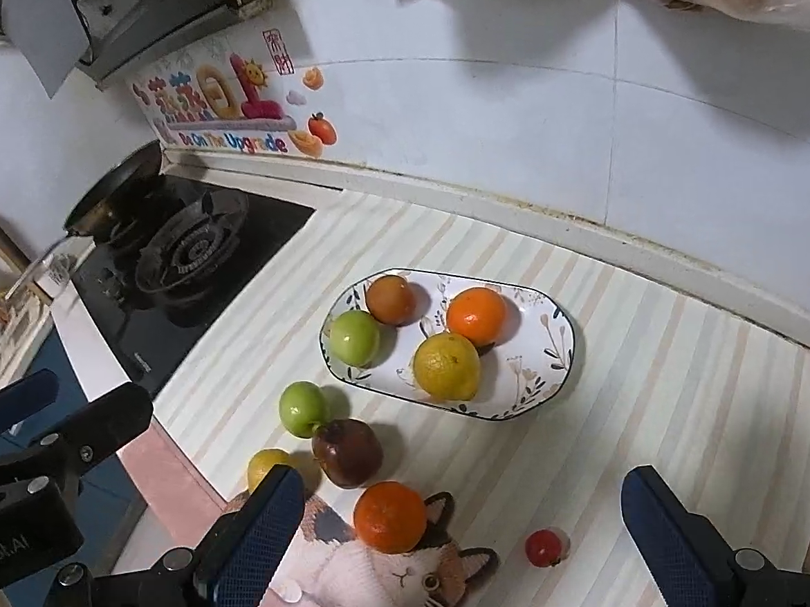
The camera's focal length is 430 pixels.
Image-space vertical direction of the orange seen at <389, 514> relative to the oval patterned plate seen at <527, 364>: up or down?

Down

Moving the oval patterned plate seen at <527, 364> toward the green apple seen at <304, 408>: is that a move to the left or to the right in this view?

Left

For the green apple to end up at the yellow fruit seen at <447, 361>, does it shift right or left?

Right

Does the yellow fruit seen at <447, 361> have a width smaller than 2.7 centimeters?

No

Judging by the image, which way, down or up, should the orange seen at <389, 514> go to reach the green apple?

Up

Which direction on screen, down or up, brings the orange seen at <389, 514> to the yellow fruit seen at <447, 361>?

Up

